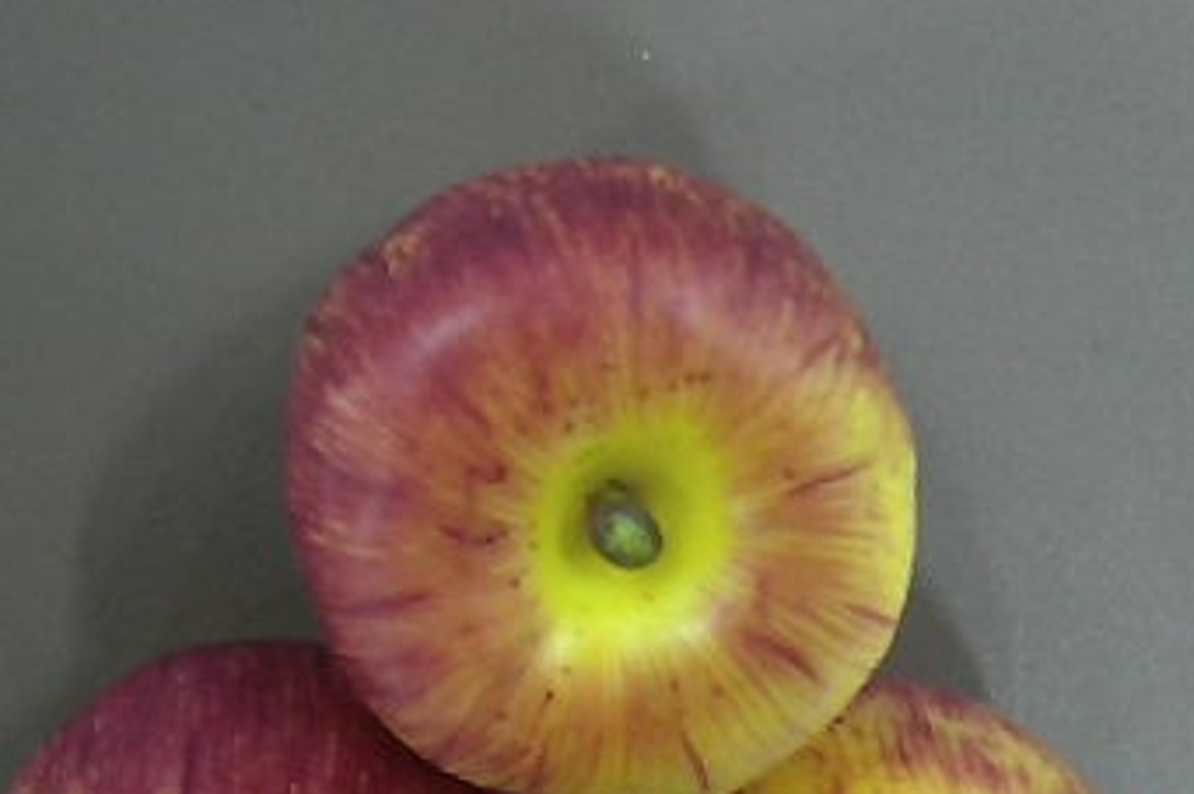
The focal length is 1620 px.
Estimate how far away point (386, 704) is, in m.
0.17
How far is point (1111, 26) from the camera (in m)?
0.22
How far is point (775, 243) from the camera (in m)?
0.17
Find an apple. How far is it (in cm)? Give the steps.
Location: (600, 445)
Opposite edges: (288, 486), (912, 486)
Apparent span = 912 − 288 = 624 px
Real span ≈ 6.4 cm
Distance = focal length × real span ÷ apparent span = 1620 × 6.4 ÷ 624 = 16.6 cm
